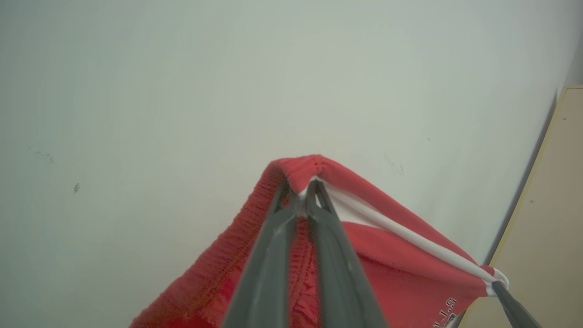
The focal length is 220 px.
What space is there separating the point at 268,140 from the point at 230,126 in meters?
0.064

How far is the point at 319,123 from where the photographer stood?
0.404 m

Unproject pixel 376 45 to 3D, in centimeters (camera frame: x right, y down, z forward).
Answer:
(17.0, -26.0, 44.4)

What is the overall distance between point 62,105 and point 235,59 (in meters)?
0.214

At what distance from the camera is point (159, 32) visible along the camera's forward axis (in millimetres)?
285

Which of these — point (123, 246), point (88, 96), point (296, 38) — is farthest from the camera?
point (296, 38)

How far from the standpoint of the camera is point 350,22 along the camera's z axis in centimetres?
40.1

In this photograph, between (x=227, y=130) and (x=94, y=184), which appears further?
(x=227, y=130)

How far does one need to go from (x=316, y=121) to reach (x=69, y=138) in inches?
13.00

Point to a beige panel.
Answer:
[547,219]

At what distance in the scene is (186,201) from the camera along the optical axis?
27.0 cm

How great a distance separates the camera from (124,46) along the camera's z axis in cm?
27.0

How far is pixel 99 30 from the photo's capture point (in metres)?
0.252

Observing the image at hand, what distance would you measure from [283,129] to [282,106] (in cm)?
3.7

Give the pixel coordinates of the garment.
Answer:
(401, 255)

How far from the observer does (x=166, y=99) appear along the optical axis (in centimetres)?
30.3

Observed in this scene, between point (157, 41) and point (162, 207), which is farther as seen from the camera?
point (157, 41)

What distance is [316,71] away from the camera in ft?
1.260

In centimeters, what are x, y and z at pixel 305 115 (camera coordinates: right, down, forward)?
(2.2, -10.0, 38.6)
